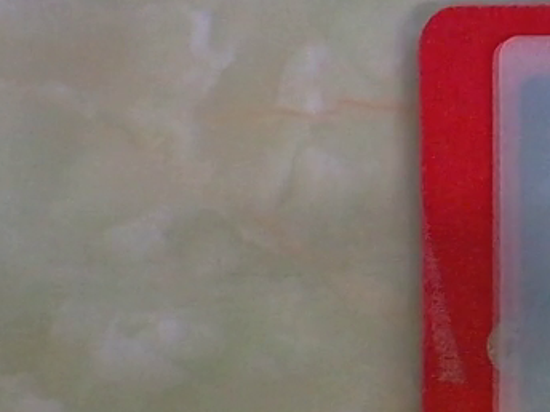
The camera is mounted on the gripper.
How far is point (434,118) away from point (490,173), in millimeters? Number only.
13
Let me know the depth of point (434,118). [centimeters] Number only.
10.5
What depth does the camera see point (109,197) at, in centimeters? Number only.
10.4
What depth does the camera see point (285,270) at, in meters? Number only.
0.105
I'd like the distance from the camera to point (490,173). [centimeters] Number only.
10.5
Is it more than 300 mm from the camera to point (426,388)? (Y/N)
N.
